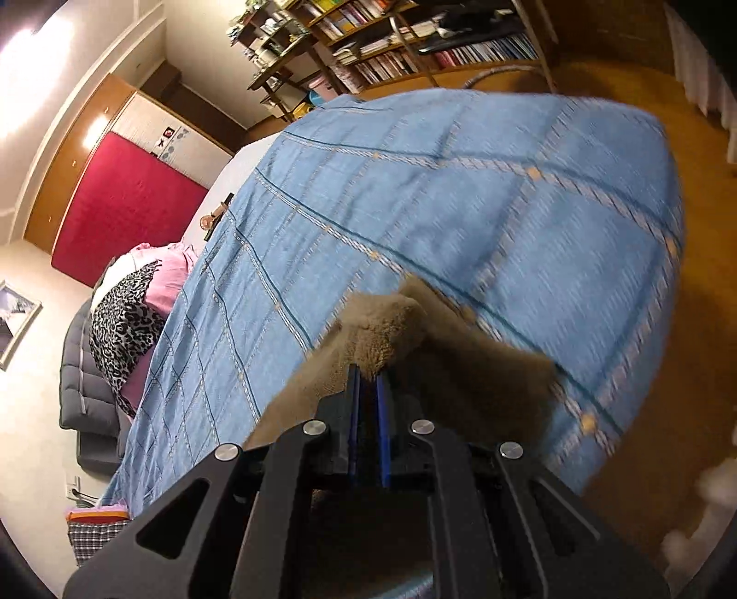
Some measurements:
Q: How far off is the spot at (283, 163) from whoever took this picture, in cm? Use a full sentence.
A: Measured from the camera, the spot at (283, 163) is 58.1 cm away.
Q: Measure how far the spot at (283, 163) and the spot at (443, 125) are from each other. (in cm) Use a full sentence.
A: The vector from the spot at (283, 163) to the spot at (443, 125) has a length of 41.5 cm.
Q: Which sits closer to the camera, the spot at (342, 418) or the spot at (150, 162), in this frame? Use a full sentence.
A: Looking at the spot at (342, 418) and the spot at (150, 162), what sits nearer the lens is the spot at (342, 418).
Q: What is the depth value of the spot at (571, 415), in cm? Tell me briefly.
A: The depth of the spot at (571, 415) is 13.1 cm.
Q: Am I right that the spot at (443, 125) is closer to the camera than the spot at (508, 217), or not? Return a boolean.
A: False
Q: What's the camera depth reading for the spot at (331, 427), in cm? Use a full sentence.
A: The camera is separated from the spot at (331, 427) by 7.6 cm.
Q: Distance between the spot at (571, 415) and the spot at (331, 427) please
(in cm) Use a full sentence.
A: The 3D distance between the spot at (571, 415) and the spot at (331, 427) comes to 15.2 cm.
